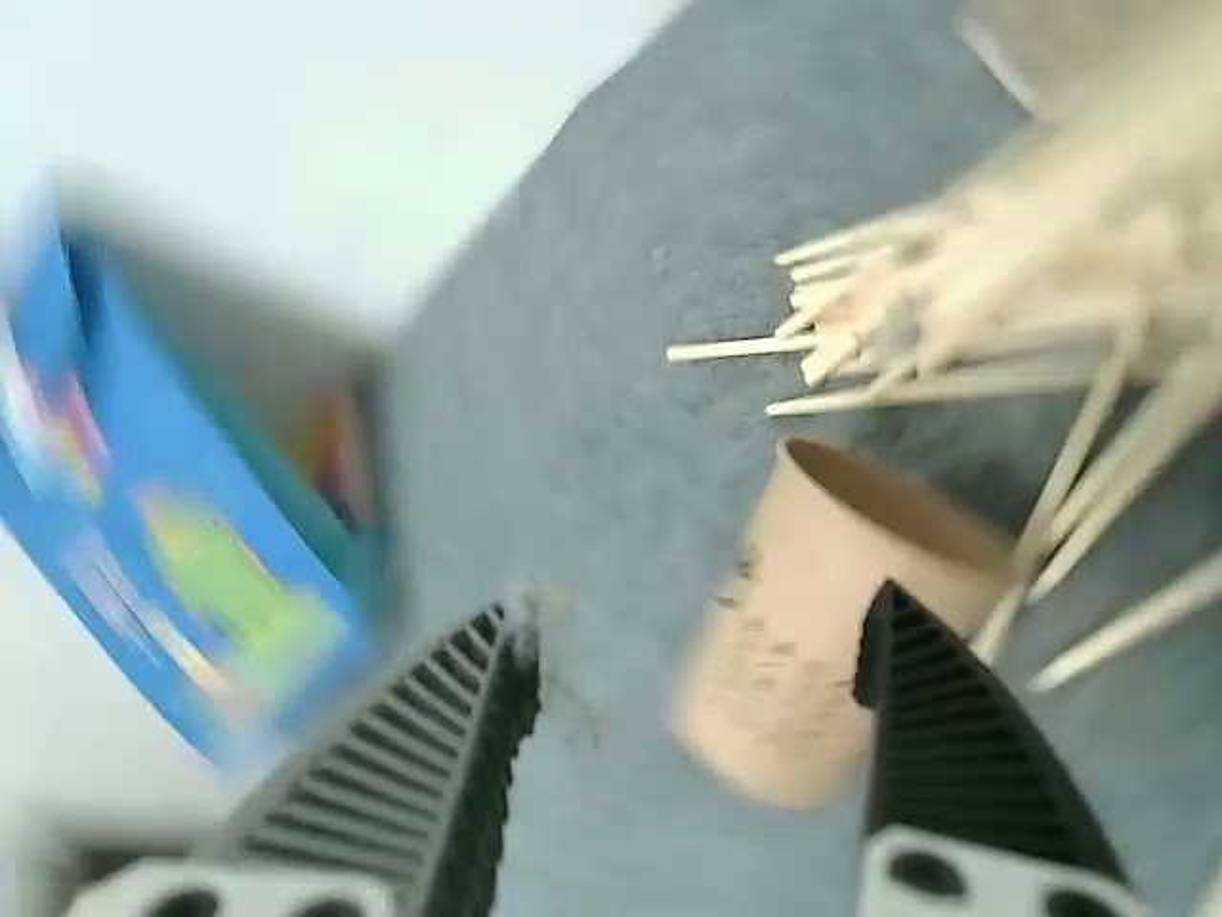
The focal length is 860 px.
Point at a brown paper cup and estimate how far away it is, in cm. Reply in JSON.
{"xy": [770, 715], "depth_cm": 23.2}
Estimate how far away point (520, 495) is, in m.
0.43
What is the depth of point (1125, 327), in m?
0.24
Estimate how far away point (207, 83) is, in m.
0.42
